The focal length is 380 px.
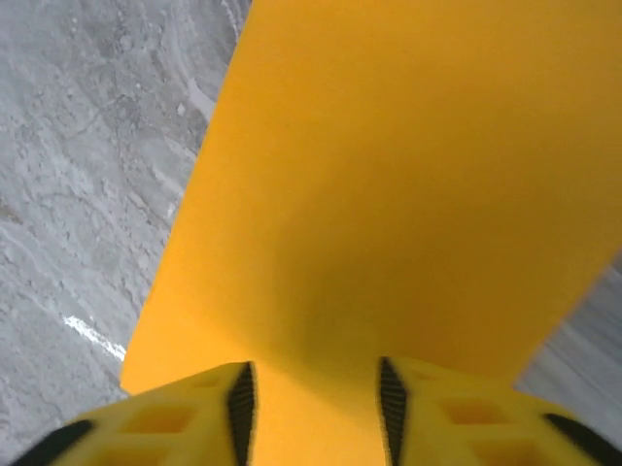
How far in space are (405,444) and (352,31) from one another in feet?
0.292

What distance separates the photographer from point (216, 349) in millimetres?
116

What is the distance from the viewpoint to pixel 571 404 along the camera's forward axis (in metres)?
0.091

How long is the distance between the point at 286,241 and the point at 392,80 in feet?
0.157

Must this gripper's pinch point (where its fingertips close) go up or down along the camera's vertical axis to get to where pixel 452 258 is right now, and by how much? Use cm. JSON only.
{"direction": "up", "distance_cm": 2.9}

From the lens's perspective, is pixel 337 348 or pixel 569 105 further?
pixel 337 348

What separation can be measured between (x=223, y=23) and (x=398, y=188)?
2.39 inches

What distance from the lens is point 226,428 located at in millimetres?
70

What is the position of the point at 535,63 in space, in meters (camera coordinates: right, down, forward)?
(0.047, -0.036, 0.079)

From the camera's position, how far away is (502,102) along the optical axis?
82 millimetres

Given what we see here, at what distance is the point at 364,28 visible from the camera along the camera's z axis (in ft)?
0.283

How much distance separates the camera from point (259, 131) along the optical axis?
0.322ft

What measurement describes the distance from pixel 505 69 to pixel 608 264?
0.049m

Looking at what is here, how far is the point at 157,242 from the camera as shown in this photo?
0.113m

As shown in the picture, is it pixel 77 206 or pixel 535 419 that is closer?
pixel 535 419

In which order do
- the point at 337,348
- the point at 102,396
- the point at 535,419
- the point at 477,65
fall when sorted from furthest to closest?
the point at 102,396 > the point at 337,348 > the point at 477,65 > the point at 535,419

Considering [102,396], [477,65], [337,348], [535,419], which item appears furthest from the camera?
[102,396]

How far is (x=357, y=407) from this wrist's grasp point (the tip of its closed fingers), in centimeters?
2.3

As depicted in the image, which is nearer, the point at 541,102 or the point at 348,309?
the point at 541,102

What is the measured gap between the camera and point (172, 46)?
0.327 ft

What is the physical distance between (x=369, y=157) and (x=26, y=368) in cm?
14.7

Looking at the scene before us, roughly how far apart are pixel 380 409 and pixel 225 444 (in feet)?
0.166

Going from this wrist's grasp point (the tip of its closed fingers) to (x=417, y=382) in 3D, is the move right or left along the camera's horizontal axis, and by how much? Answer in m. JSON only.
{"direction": "right", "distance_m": 0.020}

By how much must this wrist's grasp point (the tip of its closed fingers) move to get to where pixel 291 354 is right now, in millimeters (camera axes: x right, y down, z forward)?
(-7, 0, 16)

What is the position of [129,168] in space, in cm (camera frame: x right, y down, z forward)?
(-5.4, -1.9, 11.1)

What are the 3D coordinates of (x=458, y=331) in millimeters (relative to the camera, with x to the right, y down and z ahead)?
(37, 25, 95)

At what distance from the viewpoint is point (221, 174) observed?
4.07 inches
